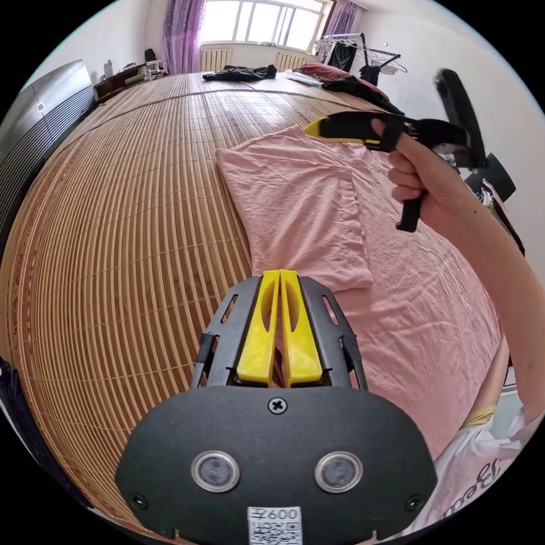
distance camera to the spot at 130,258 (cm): 19.4
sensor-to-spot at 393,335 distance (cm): 21.3
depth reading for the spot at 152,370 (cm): 15.6
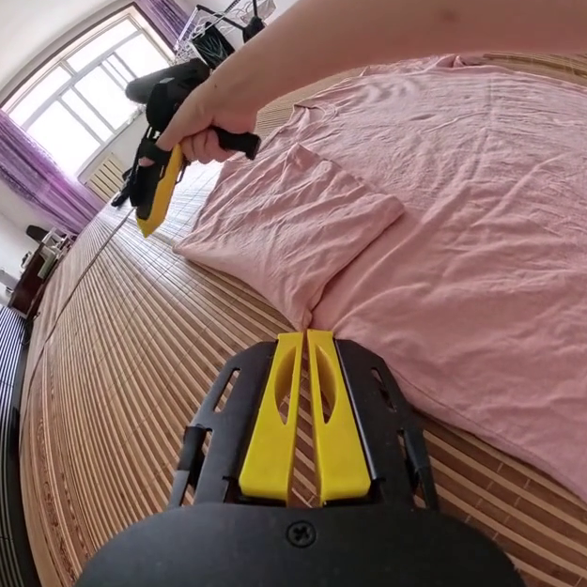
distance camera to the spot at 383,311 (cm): 21.3
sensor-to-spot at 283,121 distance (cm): 56.2
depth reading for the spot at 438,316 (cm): 19.0
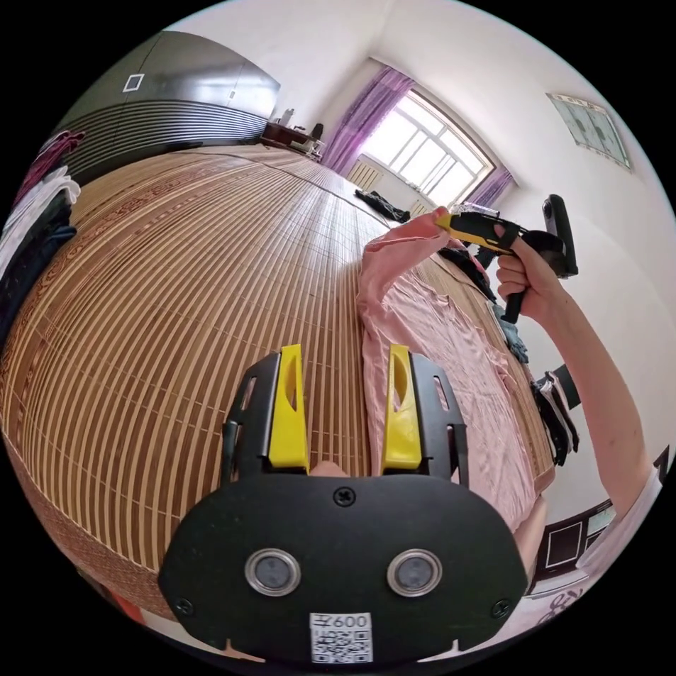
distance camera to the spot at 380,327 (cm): 39.5
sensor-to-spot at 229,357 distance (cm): 23.1
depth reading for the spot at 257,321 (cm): 28.0
